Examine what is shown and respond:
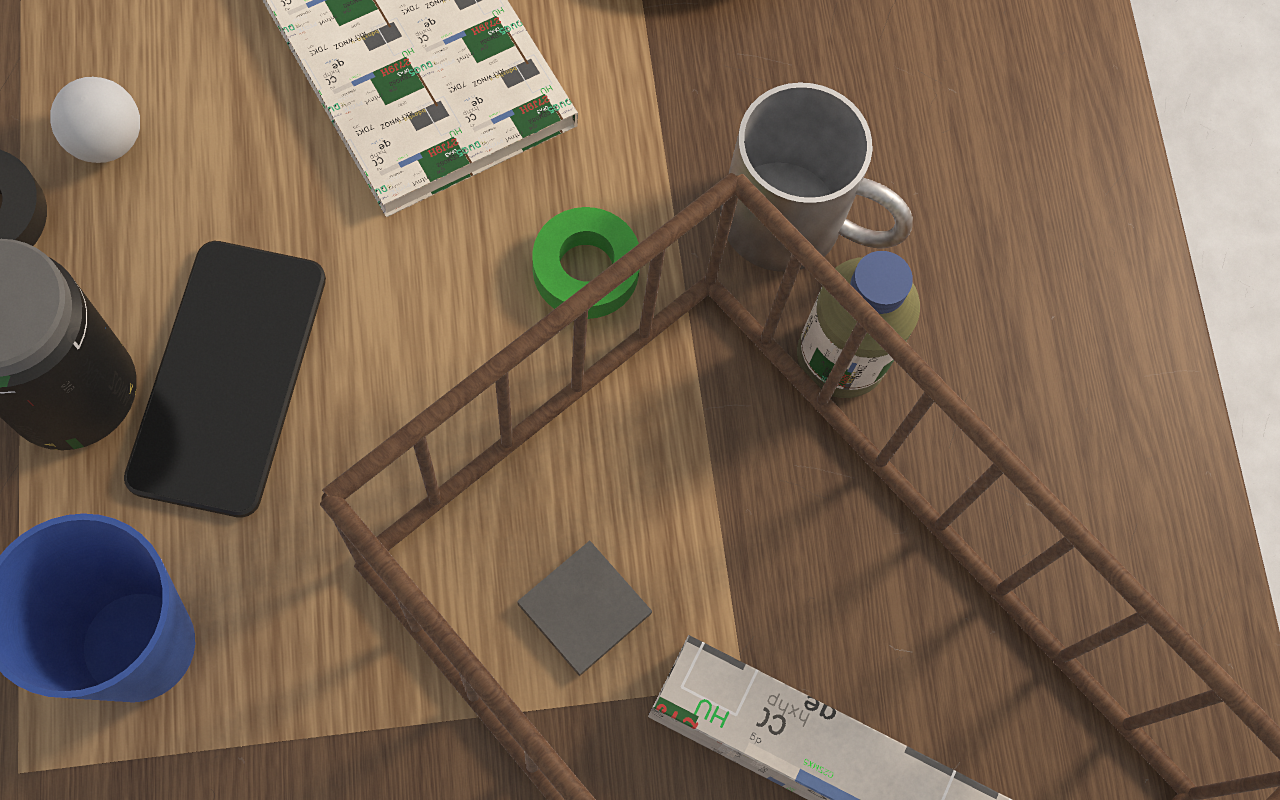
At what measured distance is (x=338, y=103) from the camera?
2.917 ft

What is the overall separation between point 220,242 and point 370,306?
0.309 feet

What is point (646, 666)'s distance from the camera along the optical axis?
80.9cm

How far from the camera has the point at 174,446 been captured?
824 mm

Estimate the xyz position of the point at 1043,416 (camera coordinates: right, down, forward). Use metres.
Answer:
(0.235, 0.010, 0.870)

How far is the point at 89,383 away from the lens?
77.0cm

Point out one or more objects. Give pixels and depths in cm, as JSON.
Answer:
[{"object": "mug", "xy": [810, 163], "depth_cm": 90.1}]

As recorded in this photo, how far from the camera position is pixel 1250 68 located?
76.97 inches

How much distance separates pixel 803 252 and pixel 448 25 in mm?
304

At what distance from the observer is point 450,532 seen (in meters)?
0.83

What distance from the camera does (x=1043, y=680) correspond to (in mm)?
820

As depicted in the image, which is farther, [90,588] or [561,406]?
[561,406]

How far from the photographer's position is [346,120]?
88.6cm

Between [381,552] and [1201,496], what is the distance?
0.48 meters

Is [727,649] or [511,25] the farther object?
[511,25]

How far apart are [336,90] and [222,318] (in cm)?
15.5

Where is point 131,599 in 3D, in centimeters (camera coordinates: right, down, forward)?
(-27.2, 10.7, 80.0)

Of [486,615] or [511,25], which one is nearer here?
[486,615]
